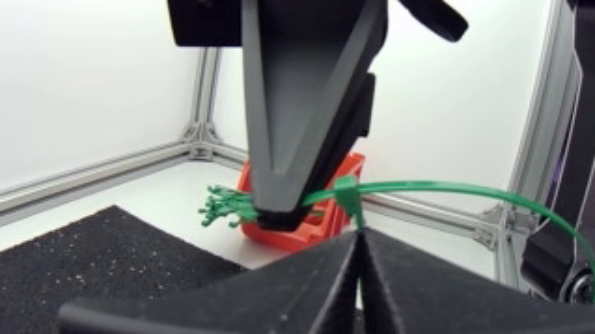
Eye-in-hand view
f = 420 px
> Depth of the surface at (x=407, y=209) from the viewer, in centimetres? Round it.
82 cm
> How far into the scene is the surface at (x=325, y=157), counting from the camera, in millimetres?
118 mm
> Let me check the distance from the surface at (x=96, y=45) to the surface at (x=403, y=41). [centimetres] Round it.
58 cm
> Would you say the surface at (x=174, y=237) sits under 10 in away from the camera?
no
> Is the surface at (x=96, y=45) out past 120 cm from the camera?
no
